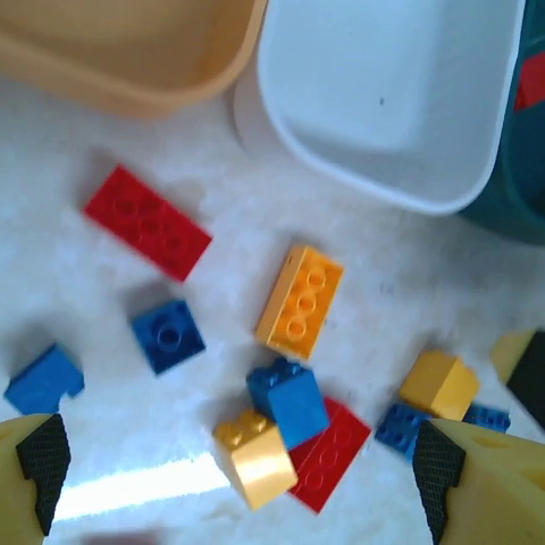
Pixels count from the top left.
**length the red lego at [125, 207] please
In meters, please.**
0.063 meters

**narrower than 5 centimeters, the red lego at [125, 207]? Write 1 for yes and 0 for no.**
1

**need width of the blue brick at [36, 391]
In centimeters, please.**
2.2 centimeters

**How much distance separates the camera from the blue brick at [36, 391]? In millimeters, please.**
207 millimeters

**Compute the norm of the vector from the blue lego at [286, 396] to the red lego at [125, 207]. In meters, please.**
0.138 meters

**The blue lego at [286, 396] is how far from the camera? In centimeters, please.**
25.7 centimeters

